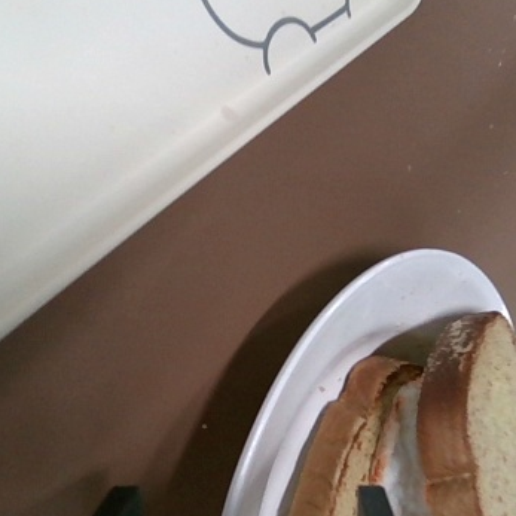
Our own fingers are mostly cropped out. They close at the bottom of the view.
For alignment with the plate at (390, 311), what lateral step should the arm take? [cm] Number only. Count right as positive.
5
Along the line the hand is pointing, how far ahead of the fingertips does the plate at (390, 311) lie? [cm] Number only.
8
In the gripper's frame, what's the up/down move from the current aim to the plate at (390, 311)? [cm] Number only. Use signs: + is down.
-5
